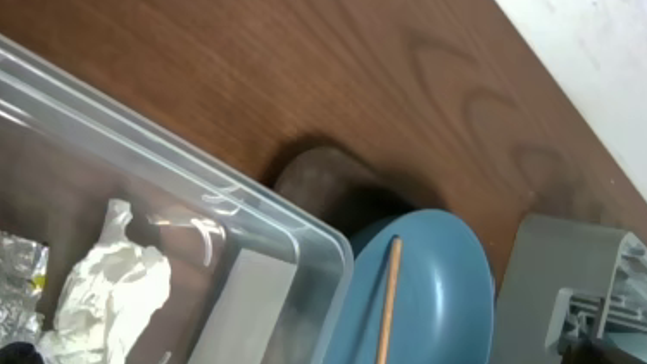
the spot at pixel (561, 31) depth from viewpoint (inches) = 21.8
the spot at pixel (402, 228) depth from viewpoint (inches) = 16.3
the spot at pixel (537, 240) depth from viewpoint (inches) = 23.0
the spot at pixel (159, 204) depth from viewpoint (inches) = 12.5
the spot at pixel (644, 7) depth from viewpoint (inches) = 19.0
